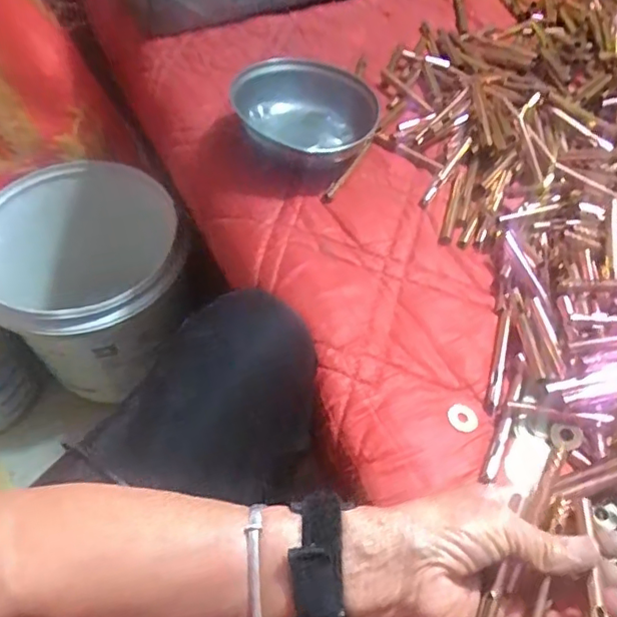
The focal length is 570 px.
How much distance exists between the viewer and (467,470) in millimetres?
386

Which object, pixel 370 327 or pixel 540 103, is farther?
pixel 540 103

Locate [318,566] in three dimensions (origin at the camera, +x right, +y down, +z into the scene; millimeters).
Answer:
(5, 130, 284)

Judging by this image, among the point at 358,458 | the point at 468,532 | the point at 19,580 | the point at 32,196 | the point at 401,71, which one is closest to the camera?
the point at 19,580

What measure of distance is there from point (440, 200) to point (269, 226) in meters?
0.161

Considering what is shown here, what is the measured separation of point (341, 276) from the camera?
1.558 feet

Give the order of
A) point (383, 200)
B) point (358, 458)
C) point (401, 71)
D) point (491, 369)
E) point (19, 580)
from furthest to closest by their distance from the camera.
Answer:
point (401, 71), point (383, 200), point (491, 369), point (358, 458), point (19, 580)

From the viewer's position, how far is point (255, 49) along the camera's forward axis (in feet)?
2.245

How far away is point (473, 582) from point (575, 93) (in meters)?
0.508

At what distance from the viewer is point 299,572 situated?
28.6 cm

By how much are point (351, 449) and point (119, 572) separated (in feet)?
0.565

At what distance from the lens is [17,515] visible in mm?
289

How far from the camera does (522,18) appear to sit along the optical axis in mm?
709

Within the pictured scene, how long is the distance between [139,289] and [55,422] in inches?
13.72

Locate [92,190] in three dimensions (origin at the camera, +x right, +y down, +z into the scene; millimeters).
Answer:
(-324, -177, 850)

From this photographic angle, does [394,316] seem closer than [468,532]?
No

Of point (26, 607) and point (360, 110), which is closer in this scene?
point (26, 607)

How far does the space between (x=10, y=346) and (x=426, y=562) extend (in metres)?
0.676

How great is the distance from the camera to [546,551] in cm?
30.5

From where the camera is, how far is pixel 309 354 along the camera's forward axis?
40.0 centimetres

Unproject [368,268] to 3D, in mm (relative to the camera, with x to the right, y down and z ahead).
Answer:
(51, -34, 482)

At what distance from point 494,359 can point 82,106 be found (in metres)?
0.719

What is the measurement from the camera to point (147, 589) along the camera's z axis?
0.925 feet
